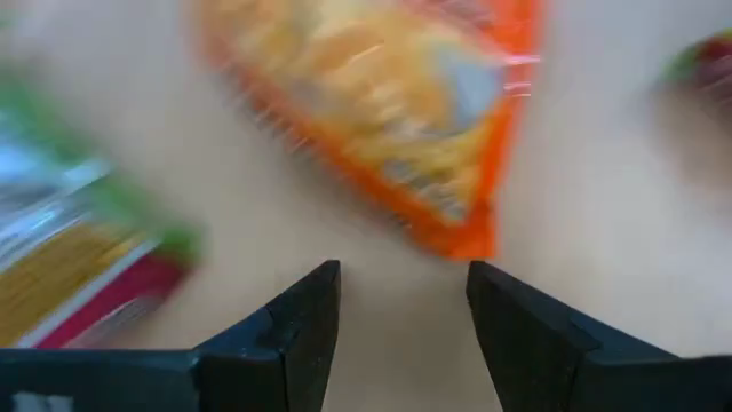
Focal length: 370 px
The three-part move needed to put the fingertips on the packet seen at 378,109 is 8 millimeters left, 47 millimeters up and 7 millimeters forward.
